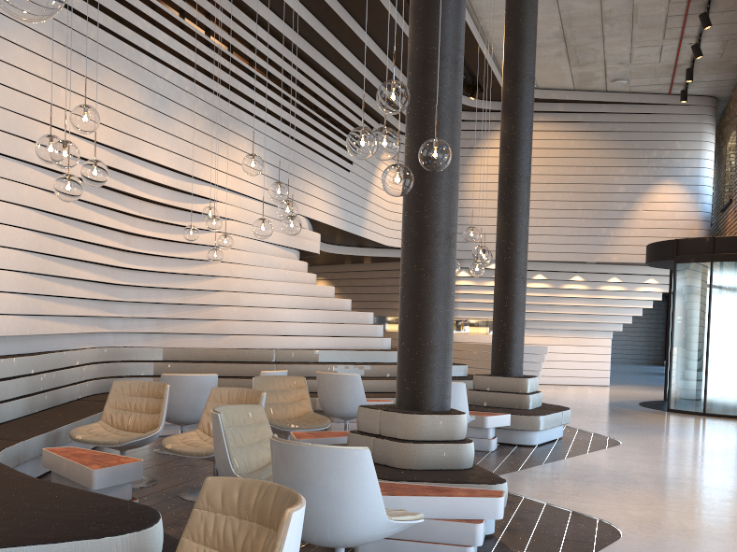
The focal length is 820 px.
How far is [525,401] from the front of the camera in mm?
9345

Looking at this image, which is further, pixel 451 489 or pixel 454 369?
pixel 454 369

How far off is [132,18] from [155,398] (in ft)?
13.1

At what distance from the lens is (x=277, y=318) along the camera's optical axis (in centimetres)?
1075

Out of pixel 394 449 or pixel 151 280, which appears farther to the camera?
pixel 151 280

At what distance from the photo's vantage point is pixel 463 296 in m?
18.3

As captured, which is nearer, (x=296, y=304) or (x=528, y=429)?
(x=528, y=429)

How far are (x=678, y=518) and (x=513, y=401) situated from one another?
3.77 m

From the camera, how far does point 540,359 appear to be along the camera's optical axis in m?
17.7

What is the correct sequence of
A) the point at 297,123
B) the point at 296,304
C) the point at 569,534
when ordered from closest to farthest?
the point at 569,534 < the point at 296,304 < the point at 297,123

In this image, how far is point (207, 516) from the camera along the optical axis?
2.64 meters

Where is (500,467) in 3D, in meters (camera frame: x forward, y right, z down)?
(7.51, 1.22, 1.76)

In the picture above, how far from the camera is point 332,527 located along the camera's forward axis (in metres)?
3.47

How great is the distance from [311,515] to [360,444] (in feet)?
6.62

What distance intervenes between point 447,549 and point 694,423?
8641 mm

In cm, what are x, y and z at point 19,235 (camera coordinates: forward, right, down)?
(671, -287, -33)

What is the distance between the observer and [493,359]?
9.79 metres

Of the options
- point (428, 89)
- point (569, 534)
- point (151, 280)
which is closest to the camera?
point (569, 534)

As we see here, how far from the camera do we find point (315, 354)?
35.2 feet

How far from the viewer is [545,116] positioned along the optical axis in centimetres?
1767

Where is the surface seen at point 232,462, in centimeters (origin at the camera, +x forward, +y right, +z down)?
(448, -76, 104)

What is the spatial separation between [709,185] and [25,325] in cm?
1476

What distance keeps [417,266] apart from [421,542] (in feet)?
6.26
